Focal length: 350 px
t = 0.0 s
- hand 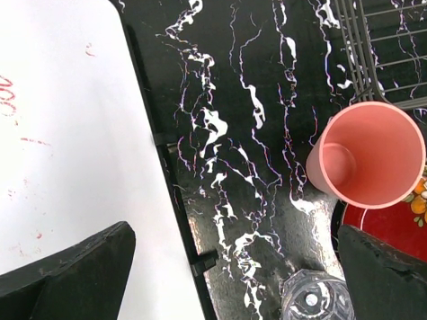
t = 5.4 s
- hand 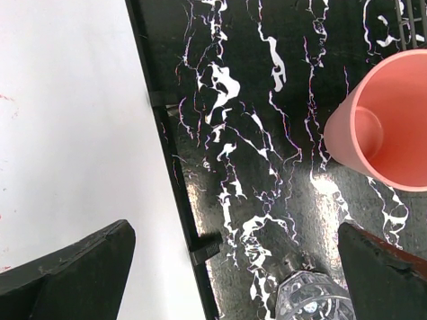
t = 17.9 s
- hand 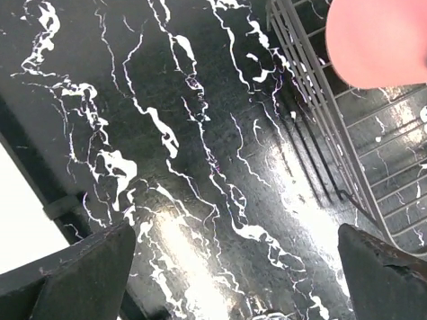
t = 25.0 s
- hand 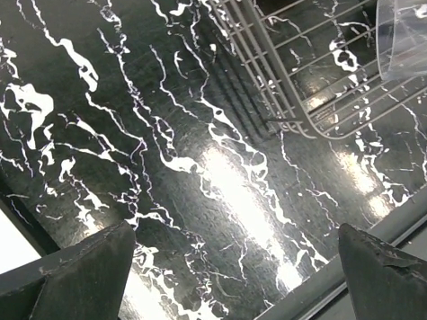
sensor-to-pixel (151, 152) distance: 34.3 cm
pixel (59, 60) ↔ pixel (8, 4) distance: 6.1 cm
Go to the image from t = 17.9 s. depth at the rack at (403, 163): 34.3 cm
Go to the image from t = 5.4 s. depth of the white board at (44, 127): 25.6 cm
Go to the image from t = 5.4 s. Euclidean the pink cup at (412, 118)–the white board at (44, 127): 28.3 cm
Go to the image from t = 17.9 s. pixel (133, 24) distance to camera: 34.2 cm
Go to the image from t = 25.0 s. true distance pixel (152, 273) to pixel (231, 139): 15.2 cm
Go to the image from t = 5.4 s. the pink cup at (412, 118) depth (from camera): 27.9 cm
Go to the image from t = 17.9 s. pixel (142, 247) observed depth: 34.1 cm
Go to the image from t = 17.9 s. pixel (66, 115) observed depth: 34.1 cm
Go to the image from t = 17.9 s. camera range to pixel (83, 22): 34.2 cm
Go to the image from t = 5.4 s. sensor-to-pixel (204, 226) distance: 34.6 cm
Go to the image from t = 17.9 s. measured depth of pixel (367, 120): 34.3 cm
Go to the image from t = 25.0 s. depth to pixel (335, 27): 39.1 cm
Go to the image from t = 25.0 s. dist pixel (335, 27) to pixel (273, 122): 13.2 cm
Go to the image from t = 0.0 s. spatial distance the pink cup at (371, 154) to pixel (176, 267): 23.3 cm
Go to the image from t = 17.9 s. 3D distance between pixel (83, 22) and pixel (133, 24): 4.6 cm
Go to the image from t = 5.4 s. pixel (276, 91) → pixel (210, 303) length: 22.0 cm
